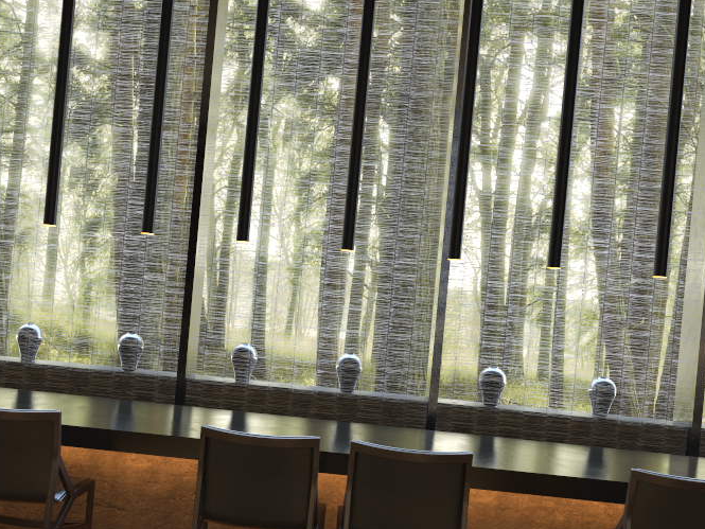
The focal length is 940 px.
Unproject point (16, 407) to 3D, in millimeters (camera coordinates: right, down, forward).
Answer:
(-1598, 680, 4354)

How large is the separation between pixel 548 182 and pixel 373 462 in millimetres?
15637

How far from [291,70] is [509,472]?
51.2 feet

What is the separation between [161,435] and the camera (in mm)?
3983

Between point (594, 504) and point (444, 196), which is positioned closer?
point (594, 504)

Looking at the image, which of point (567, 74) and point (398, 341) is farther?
point (398, 341)

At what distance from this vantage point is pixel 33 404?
14.8ft

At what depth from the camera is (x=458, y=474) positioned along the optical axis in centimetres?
353

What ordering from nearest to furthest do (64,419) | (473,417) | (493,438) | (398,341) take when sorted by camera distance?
(64,419) < (493,438) < (473,417) < (398,341)

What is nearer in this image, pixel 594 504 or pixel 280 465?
pixel 280 465

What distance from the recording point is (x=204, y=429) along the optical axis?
11.6ft

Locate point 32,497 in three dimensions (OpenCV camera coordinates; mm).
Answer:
(-1262, 920, 3602)

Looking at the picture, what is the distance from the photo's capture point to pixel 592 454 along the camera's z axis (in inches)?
184

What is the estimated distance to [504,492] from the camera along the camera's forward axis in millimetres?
4280

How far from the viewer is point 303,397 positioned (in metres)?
5.58

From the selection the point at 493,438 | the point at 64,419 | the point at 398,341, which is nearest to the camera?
the point at 64,419

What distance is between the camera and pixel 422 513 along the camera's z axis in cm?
355

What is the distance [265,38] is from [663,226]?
2.01 m

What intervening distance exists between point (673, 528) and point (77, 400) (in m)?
2.94

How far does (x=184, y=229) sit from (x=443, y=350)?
5.66m

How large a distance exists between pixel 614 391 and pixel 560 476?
1.78 m

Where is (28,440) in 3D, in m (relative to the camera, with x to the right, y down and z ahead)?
(-1.26, 0.68, 3.56)

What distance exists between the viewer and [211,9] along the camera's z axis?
5.61 m
